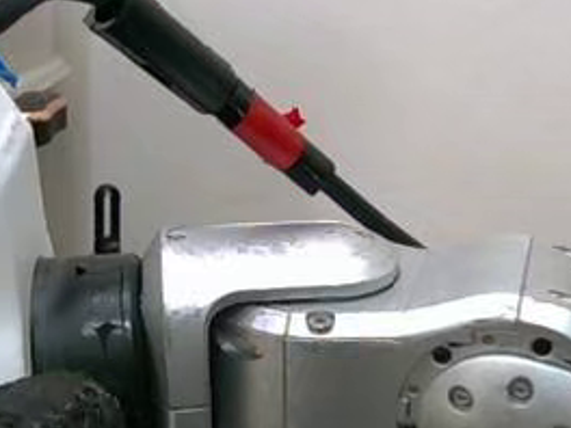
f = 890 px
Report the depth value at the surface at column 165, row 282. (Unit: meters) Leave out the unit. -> 0.183
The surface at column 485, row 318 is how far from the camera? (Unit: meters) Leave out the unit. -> 0.175
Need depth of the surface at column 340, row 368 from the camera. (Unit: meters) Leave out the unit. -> 0.181
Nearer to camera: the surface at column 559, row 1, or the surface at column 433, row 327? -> surface at column 433, row 327
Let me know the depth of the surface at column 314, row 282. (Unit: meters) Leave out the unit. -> 0.186
